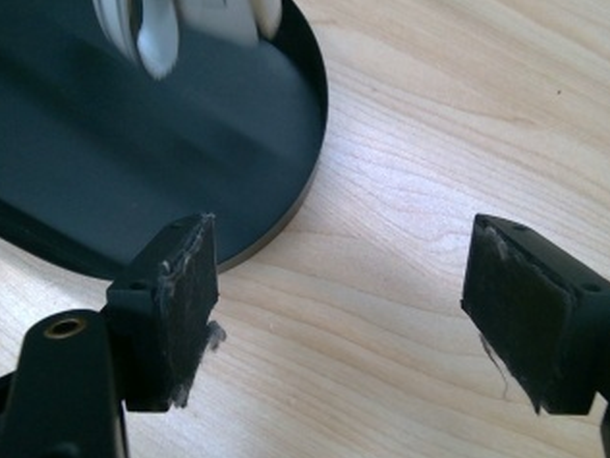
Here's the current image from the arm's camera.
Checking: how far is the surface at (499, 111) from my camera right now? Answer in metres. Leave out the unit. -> 0.211
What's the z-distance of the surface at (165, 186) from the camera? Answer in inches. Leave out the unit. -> 7.8
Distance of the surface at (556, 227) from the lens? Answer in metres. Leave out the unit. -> 0.201
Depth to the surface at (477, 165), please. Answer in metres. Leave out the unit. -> 0.206
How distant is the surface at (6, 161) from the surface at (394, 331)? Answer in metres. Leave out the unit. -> 0.199
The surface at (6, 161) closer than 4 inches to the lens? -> No.
